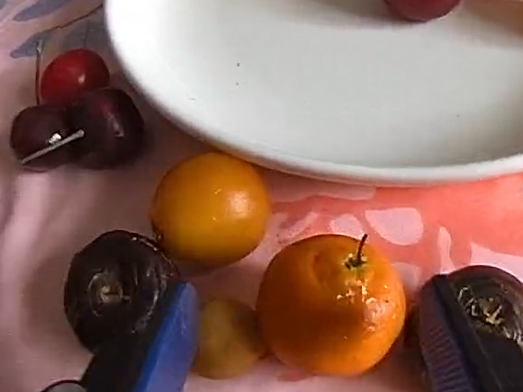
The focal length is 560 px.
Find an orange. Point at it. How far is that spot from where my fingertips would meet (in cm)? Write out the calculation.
Where the fingertips would meet: at (315, 303), depth ≈ 12.9 cm
Orange: at (330, 295), depth ≈ 13.6 cm
Forward = object depth - fingertip depth = 13.6 - 12.9 = 0.7 cm
Right of the fingertips ≈ 0.4 cm
Down from the fingertips ≈ 0.0 cm
Total distance = sqrt(forward^2 + right^2 + down^2) = sqrt(0.7^2 + 0.4^2 + 0.0^2) = 0.8 cm
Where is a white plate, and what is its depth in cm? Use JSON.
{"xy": [291, 67], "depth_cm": 22.8}
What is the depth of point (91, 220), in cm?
19.4
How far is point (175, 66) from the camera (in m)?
0.220
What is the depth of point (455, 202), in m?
0.189
